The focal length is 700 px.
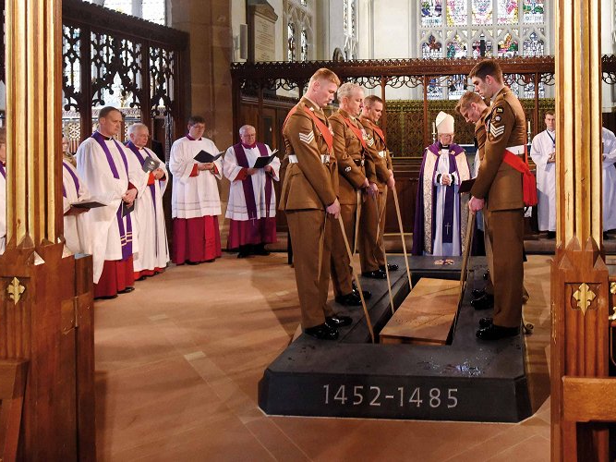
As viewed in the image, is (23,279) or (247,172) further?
(247,172)

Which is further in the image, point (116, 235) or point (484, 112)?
point (116, 235)

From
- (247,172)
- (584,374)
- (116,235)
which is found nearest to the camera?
(584,374)

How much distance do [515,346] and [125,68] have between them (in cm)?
601

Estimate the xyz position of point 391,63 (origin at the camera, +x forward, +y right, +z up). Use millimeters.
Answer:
(9635, 1149, 2316)

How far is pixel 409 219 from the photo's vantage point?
9.80 m

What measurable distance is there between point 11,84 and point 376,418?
2108 millimetres

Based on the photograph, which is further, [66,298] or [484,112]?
[484,112]

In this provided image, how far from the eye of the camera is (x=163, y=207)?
8719 millimetres

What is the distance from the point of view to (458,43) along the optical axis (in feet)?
56.6

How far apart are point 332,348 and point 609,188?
6.60 m

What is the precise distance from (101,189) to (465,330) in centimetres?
360

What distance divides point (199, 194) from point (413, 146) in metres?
5.46

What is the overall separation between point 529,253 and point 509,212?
509cm

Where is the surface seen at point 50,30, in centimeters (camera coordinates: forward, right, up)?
(213, -79, 61)

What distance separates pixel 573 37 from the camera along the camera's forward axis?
2016 mm

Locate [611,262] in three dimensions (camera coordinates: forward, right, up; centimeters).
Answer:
(236, 103, -11)

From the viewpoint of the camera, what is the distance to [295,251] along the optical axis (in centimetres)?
420

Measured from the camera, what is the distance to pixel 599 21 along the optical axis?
2006 millimetres

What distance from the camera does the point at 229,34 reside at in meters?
9.50

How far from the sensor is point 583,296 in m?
2.03

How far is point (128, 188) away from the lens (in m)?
6.64

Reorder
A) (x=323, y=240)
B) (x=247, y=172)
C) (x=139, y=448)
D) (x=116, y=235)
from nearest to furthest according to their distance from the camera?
(x=139, y=448), (x=323, y=240), (x=116, y=235), (x=247, y=172)
